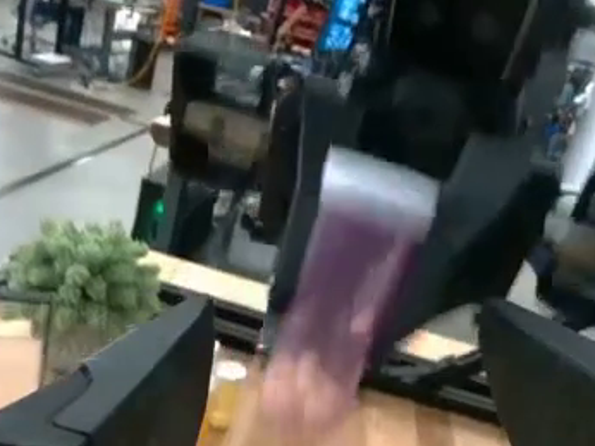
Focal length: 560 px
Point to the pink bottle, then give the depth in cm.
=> (x=346, y=310), 13.8 cm
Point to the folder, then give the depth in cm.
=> not in frame
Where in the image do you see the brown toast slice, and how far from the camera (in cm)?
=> not in view
